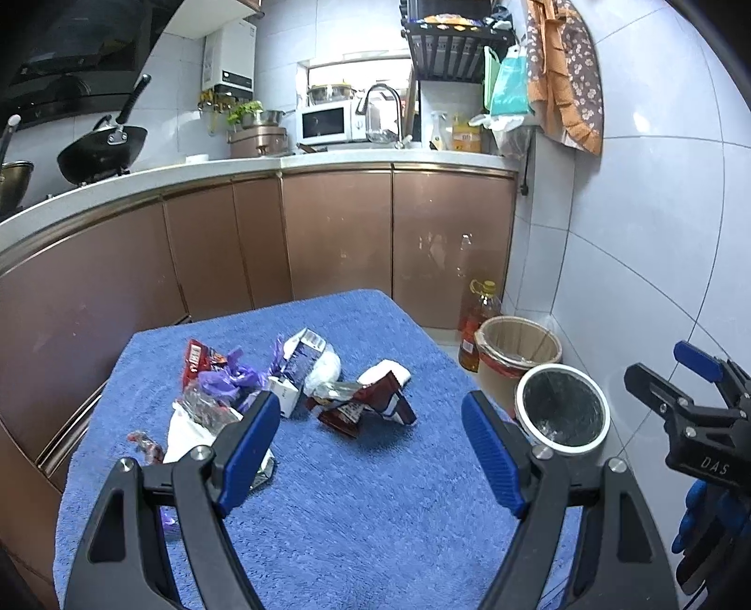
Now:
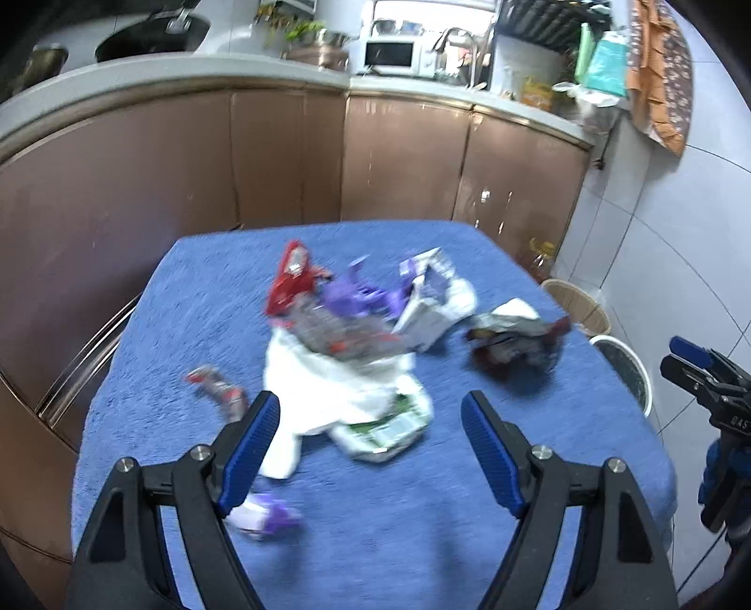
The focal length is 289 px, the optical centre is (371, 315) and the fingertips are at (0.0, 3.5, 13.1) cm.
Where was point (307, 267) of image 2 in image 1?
[203, 358]
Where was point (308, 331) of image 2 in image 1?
[192, 408]
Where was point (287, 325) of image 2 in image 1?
[182, 403]
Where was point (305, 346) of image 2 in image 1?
[192, 418]
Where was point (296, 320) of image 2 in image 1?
[186, 399]
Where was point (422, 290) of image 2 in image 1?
[284, 368]
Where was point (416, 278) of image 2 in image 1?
[282, 357]
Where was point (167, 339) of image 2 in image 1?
[122, 412]
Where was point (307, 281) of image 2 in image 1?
[205, 368]
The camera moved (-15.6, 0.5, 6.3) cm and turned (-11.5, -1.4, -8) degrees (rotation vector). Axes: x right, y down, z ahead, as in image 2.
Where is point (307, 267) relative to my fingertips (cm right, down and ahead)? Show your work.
Match in image 1: (203, 358)
Lens distortion: too large to triangulate
Depth ~ 29.4 cm
Right of the camera = (x - centre x) * depth / focal length = (307 - 371) * 29.4 / 289 = -6.5 cm
Down from the camera = (y - centre y) * depth / focal length = (267 - 315) * 29.4 / 289 = -4.9 cm
Offset = (right, down, depth) - fingertips = (-6.5, -4.9, 29.4) - (0.0, 3.5, 13.1) = (-6.5, -8.4, 16.3) cm
Between the fingers? no
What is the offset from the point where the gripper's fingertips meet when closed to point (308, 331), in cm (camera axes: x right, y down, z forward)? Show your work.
Match in image 1: (192, 408)
Lens distortion: too large to triangulate
Depth ~ 21.9 cm
Right of the camera = (x - centre x) * depth / focal length = (308 - 371) * 21.9 / 289 = -4.8 cm
Down from the camera = (y - centre y) * depth / focal length = (331 - 315) * 21.9 / 289 = 1.2 cm
Offset = (right, down, depth) - fingertips = (-4.8, 1.2, 21.9) - (0.0, 3.5, 13.1) = (-4.8, -2.3, 8.8) cm
Between the fingers? no
